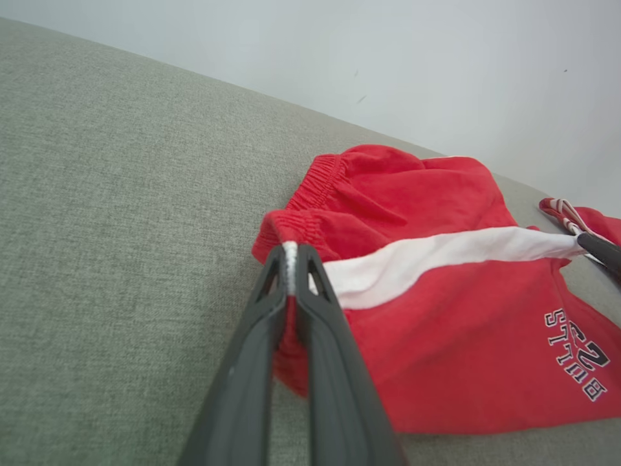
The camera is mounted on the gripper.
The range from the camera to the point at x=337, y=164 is 21.0 cm.
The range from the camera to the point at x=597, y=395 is 19.5 cm.
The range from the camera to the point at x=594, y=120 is 71.3 cm.
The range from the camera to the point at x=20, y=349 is 9.4 cm.
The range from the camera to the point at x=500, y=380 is 17.0 cm.
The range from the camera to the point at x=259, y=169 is 22.5 cm.
